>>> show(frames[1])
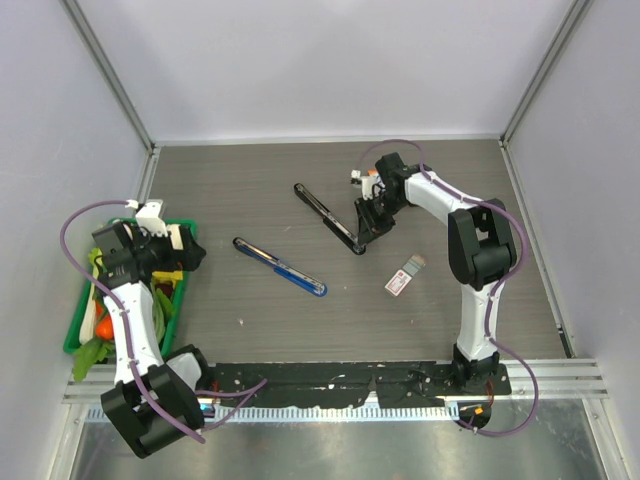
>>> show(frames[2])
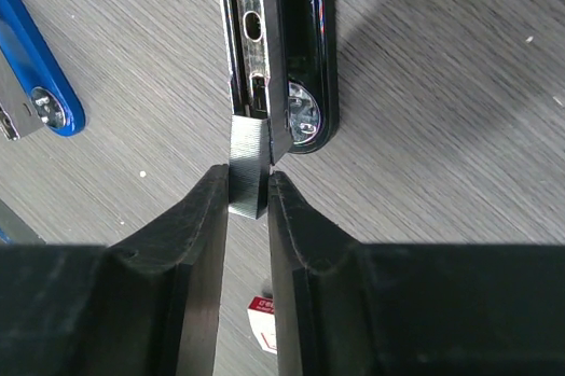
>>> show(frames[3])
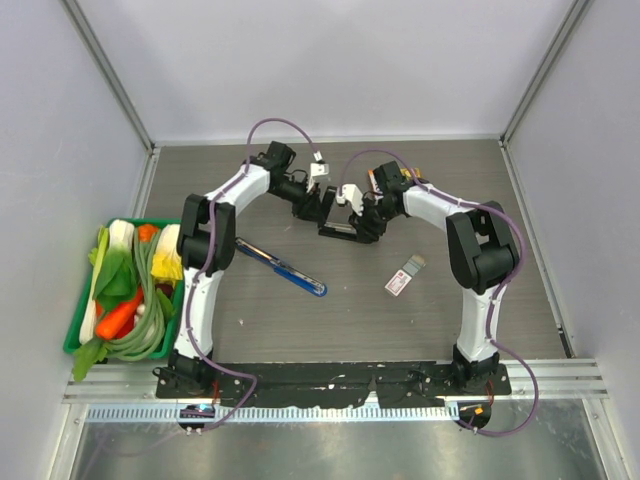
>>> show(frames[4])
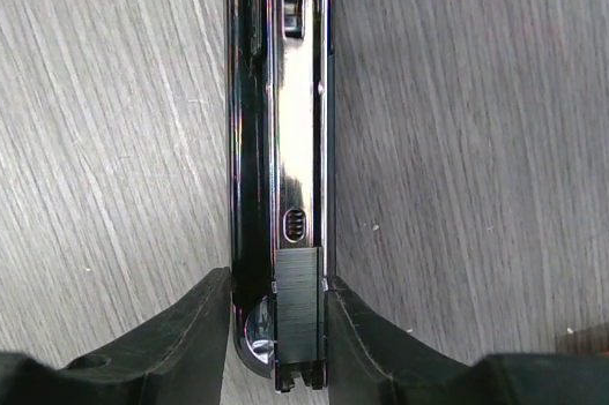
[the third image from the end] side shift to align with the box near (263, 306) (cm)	0.8 right
